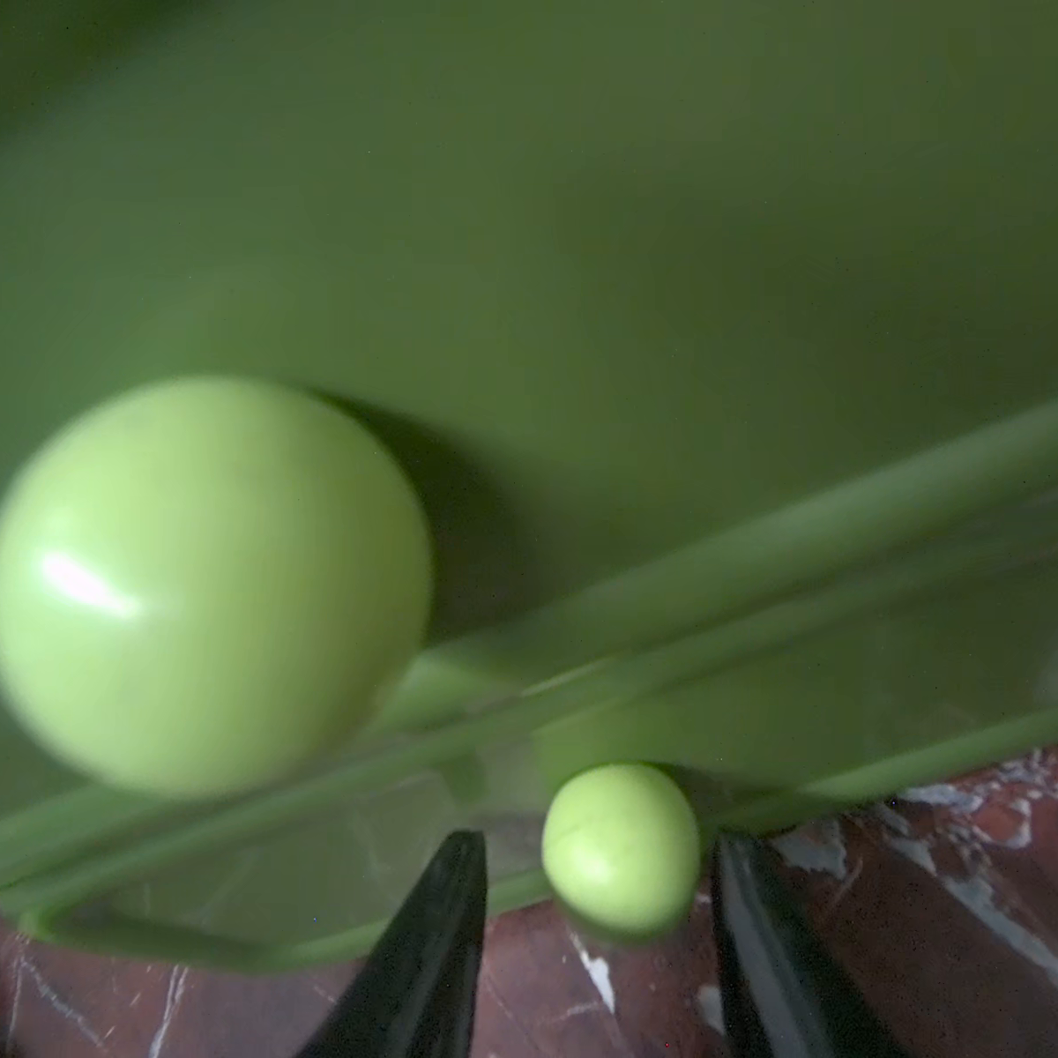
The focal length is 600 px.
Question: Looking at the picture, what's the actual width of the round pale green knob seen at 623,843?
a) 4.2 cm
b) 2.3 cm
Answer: b

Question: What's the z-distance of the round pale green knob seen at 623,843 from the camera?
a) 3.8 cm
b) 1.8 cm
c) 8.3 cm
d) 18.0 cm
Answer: c

